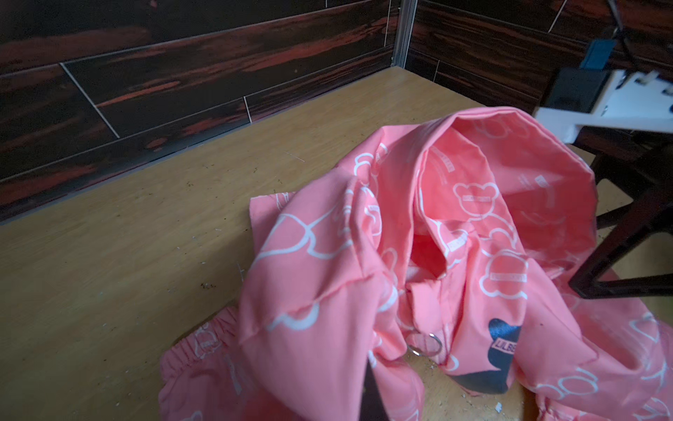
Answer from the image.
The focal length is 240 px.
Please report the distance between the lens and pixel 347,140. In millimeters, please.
479
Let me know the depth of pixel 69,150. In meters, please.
0.354
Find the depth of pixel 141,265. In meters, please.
0.300
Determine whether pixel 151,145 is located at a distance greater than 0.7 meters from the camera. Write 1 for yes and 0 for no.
0
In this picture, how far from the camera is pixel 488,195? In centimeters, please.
17.2
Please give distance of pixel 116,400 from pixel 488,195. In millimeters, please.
364
